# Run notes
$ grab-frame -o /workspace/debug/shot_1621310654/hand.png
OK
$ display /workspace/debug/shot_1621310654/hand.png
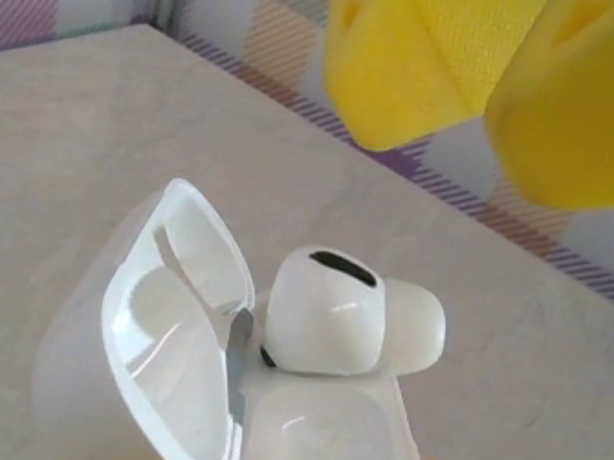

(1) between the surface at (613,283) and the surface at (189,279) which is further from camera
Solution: surface at (613,283)
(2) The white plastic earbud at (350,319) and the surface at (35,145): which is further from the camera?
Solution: surface at (35,145)
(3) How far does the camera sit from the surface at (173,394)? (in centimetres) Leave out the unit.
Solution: 6.8
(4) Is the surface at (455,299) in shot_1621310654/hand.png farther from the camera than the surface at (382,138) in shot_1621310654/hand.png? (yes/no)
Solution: yes
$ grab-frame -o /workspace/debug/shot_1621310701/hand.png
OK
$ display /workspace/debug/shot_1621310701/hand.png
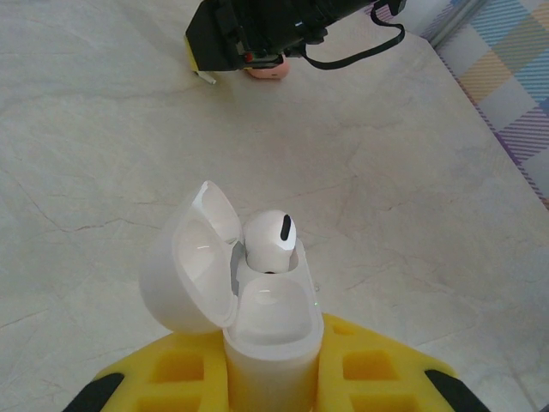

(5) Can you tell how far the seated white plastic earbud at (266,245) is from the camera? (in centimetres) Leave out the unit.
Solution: 9.2
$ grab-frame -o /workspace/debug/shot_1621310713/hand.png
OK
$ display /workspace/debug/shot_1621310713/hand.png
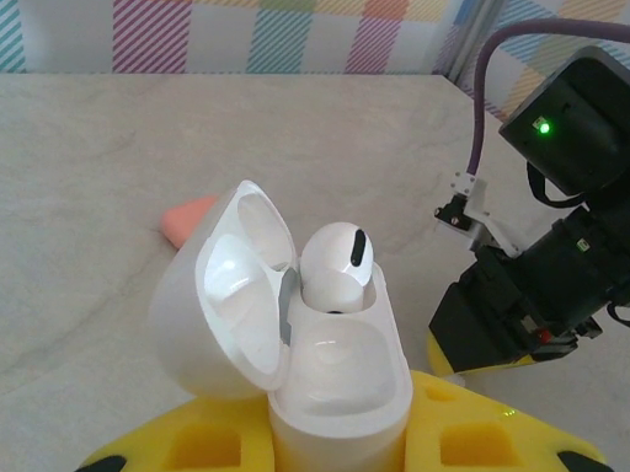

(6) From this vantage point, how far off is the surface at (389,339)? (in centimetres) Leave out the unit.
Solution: 8.1
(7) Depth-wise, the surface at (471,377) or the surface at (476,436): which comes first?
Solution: surface at (476,436)
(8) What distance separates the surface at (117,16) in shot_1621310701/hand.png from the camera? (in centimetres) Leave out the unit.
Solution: 33.9
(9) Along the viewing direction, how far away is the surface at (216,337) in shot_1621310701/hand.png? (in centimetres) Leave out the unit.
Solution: 7.1
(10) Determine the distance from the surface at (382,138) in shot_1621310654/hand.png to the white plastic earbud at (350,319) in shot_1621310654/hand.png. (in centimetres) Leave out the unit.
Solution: 4.1
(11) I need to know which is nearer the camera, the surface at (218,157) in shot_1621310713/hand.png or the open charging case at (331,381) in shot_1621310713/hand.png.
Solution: open charging case at (331,381) in shot_1621310713/hand.png
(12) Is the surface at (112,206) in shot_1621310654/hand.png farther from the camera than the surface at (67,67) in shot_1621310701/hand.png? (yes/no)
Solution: yes
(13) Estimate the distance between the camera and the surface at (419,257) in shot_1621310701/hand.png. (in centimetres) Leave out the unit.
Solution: 37.1
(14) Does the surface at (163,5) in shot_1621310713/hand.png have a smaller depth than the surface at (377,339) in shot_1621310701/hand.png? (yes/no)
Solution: no
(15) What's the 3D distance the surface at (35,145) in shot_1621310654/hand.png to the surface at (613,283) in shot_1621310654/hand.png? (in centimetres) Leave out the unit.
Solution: 59.7
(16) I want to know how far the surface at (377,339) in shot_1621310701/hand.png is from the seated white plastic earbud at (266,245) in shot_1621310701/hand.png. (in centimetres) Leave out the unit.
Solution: 3.7
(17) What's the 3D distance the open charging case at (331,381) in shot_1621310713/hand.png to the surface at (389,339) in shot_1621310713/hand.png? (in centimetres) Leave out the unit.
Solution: 1.4
